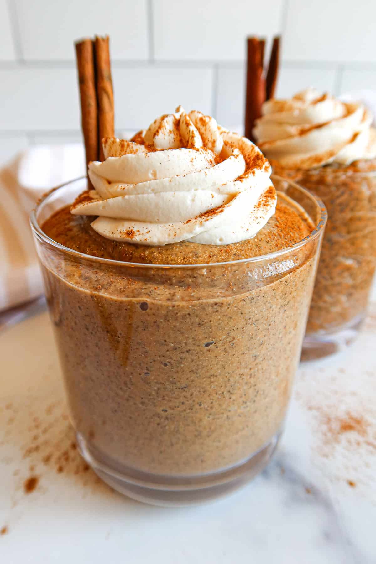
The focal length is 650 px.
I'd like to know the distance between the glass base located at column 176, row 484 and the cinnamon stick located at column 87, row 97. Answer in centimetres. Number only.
13.0
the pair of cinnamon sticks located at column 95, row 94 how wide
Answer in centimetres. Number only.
1.1
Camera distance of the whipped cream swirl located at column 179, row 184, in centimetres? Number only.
18.0
